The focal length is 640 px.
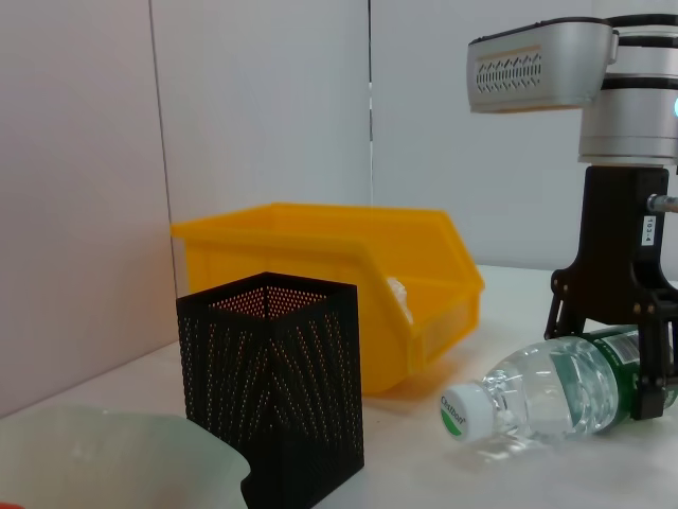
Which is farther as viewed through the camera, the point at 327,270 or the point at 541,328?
the point at 541,328

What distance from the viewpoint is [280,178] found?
72.6 centimetres

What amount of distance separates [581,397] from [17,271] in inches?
15.15

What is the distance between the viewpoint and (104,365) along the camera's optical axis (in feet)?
1.76

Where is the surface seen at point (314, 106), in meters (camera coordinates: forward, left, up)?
(0.775, 0.021, 0.181)

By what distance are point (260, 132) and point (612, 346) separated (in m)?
0.43

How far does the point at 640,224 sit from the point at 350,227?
0.25 m

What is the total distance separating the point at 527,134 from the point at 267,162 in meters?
0.33

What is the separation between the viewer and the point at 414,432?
415mm

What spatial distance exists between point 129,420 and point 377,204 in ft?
2.08

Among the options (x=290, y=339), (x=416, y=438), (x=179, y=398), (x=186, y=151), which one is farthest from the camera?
(x=186, y=151)

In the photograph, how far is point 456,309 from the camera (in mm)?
482

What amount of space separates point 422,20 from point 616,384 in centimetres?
59.6

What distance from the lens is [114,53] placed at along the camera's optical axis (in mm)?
522

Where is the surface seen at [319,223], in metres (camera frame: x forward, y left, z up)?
(0.584, 0.011, 0.031)

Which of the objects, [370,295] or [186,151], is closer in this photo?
[370,295]

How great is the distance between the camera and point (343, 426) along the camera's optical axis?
0.35m

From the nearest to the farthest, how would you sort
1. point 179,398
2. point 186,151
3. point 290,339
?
point 290,339
point 179,398
point 186,151

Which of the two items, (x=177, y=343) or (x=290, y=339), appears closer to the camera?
(x=290, y=339)

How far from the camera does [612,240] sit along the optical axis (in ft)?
1.26

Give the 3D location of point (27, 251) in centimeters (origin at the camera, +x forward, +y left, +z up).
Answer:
(46.9, 21.9, 0.4)

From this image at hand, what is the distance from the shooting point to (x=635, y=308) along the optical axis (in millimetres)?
376

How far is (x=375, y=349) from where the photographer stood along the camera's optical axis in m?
0.44
